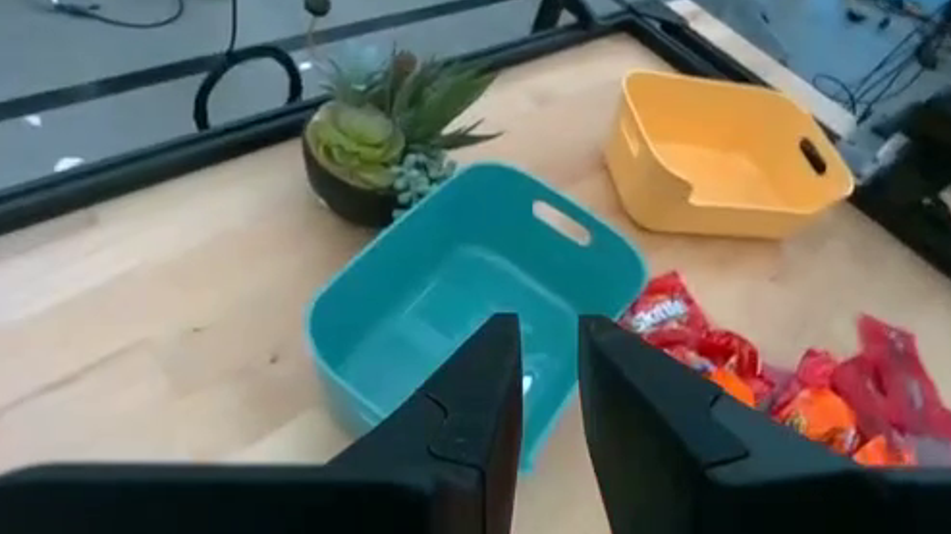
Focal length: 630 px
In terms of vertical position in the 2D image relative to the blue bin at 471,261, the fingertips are further down.
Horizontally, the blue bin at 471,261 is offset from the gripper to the left.
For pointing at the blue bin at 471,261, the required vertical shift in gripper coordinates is down.
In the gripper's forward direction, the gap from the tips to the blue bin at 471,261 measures 34.2 centimeters.
